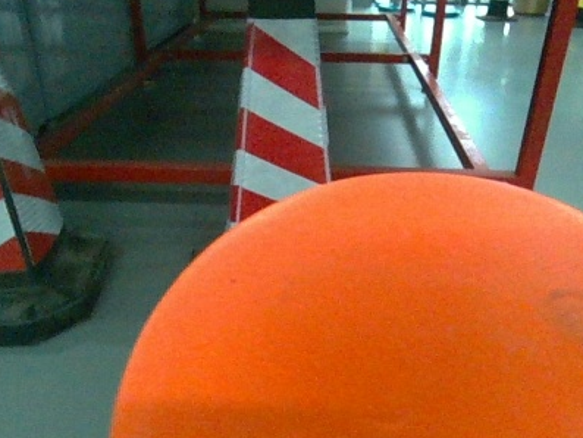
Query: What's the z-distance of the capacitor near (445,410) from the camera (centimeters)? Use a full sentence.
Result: The image puts the capacitor near (445,410) at a depth of 6.6 cm.
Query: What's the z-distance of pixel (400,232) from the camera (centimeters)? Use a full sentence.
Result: The image puts pixel (400,232) at a depth of 8.6 cm.
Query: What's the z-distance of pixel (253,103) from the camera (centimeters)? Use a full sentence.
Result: The image puts pixel (253,103) at a depth of 98.4 cm.
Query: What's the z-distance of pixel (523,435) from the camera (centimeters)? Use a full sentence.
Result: The image puts pixel (523,435) at a depth of 6.4 cm.
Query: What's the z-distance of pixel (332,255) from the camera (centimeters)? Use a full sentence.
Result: The image puts pixel (332,255) at a depth of 8.4 cm.
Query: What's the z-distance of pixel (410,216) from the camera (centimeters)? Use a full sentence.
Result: The image puts pixel (410,216) at a depth of 8.8 cm.
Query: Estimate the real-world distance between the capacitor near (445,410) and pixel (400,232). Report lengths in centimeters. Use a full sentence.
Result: The straight-line distance between the capacitor near (445,410) and pixel (400,232) is 2.8 cm.
